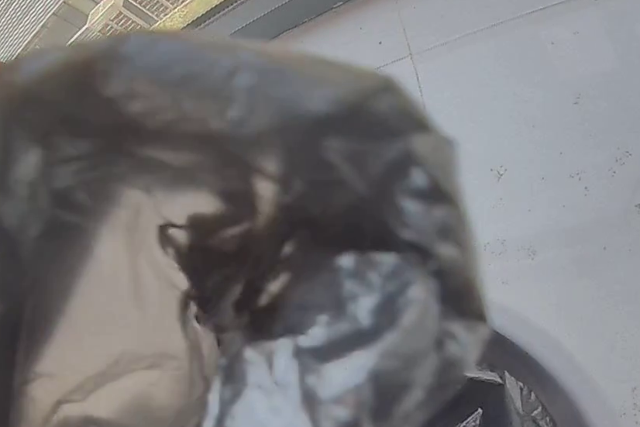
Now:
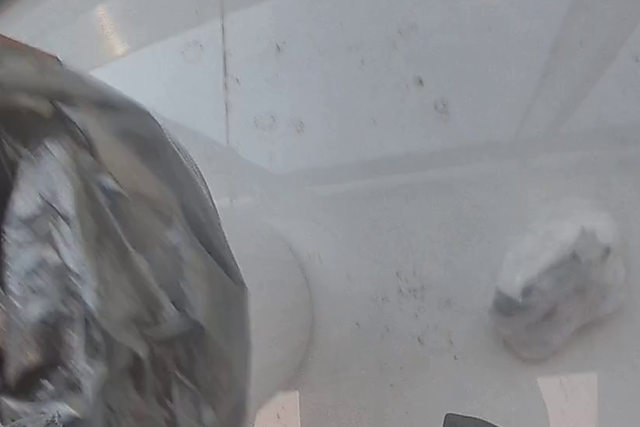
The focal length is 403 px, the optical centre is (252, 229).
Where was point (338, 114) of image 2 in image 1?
[570, 240]
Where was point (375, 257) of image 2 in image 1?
[614, 376]
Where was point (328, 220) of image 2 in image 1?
[568, 344]
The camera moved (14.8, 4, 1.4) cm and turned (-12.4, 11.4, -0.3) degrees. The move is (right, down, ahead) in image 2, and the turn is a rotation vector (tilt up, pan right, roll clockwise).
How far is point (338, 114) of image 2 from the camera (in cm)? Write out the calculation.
In image 1: (570, 240)
Lens distortion: too large to triangulate
Depth by eye ≈ 33.9 cm
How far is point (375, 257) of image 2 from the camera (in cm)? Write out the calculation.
In image 1: (614, 376)
Lens distortion: too large to triangulate
Depth by eye ≈ 31.7 cm
